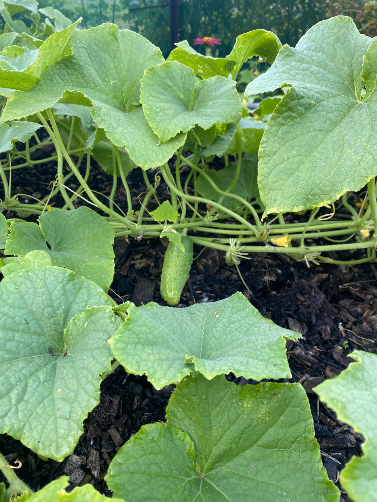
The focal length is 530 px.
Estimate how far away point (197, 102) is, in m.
0.66
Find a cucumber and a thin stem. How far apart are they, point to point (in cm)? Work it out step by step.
Cucumber: at (176, 270), depth: about 69.8 cm
Thin stem: at (82, 179), depth: about 65.6 cm
Offset across the image: about 16.1 cm
Depth offset = 69.8 - 65.6 = 4.2 cm
Total distance = sqrt(offset across the image^2 + depth offset^2) = sqrt(16.1^2 + 4.2^2) = 16.6 cm
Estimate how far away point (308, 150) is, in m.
0.55
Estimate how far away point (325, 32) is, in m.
0.59
